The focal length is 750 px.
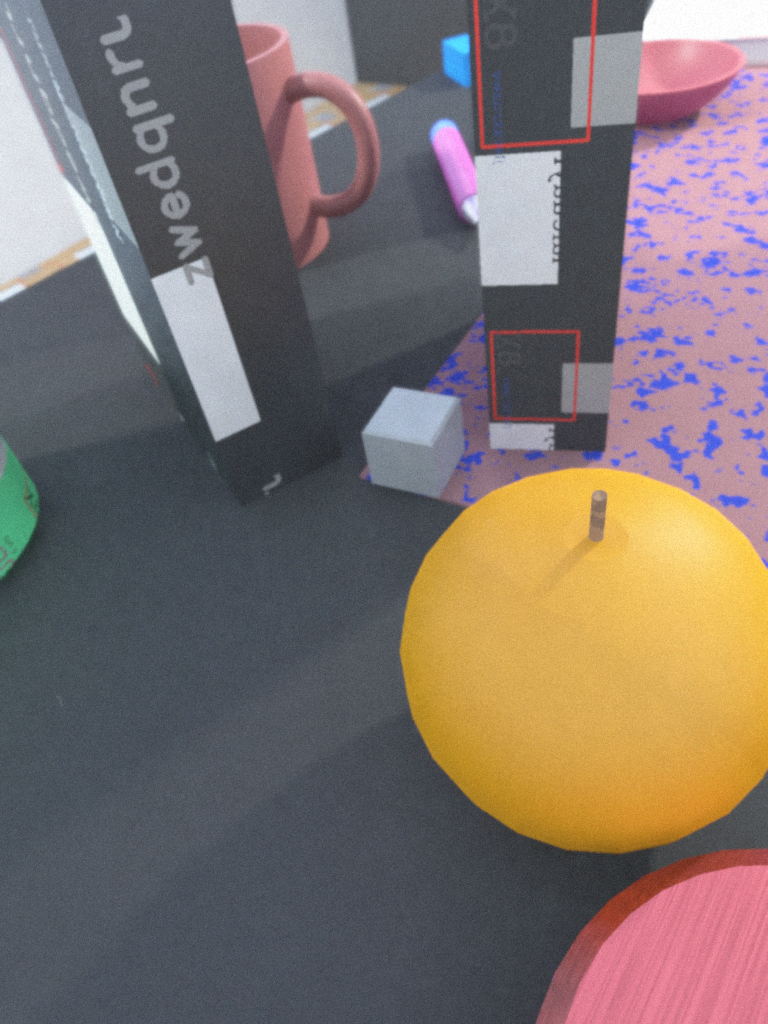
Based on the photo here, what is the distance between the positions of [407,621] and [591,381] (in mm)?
113

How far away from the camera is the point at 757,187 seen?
35.2cm

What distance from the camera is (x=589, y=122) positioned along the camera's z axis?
17.3 cm

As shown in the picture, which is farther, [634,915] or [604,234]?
[604,234]

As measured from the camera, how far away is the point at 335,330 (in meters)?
0.320

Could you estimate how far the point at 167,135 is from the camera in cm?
17.4

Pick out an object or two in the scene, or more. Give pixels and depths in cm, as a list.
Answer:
- marker (457, 169): 38.1 cm

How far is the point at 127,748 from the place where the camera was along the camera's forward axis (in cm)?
19.4

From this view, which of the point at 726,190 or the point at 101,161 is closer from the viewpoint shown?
the point at 101,161

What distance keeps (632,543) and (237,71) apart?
14.0 cm

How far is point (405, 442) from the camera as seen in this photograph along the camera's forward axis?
226mm

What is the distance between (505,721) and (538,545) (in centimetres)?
3.1

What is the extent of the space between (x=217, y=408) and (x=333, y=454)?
0.049 meters

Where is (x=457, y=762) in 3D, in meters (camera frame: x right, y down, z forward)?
(0.013, 0.045, 0.136)

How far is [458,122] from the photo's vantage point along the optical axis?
18.41 inches

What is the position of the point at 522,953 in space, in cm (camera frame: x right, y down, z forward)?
(2.8, 8.8, 14.9)

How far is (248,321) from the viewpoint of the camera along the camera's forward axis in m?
0.212

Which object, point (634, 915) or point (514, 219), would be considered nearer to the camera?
point (634, 915)
